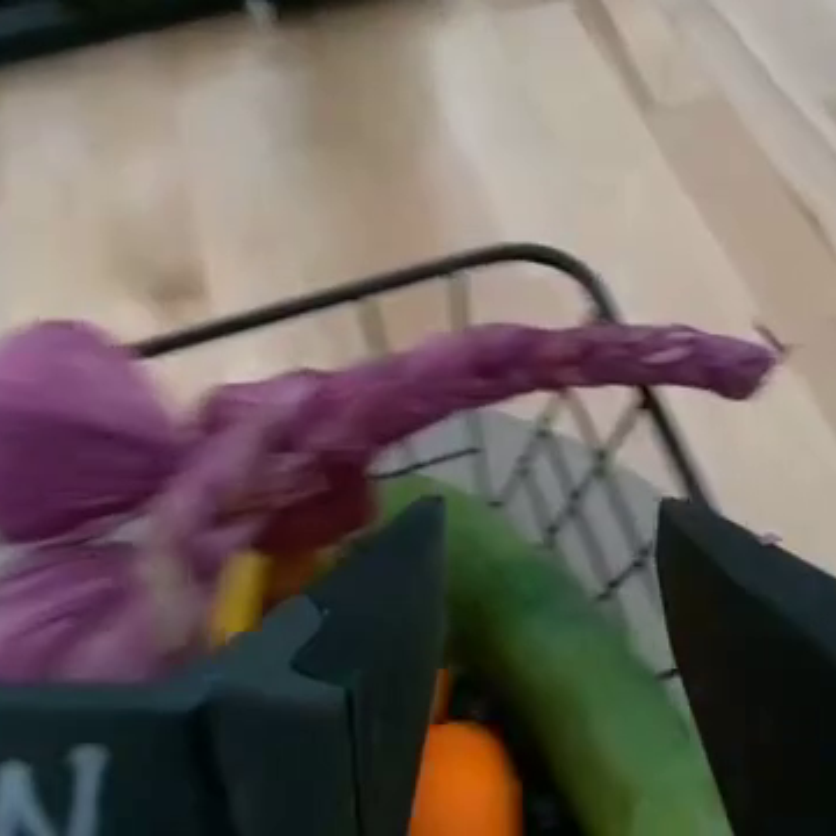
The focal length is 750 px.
fingertip plane to the orange at (467,779) - 3.2 cm
offset to the cucumber at (558,662), gripper frame - right: 0.8 cm; down: 7.3 cm; forward: 6.3 cm
L/R offset to the orange at (467,779) - left: 1.4 cm
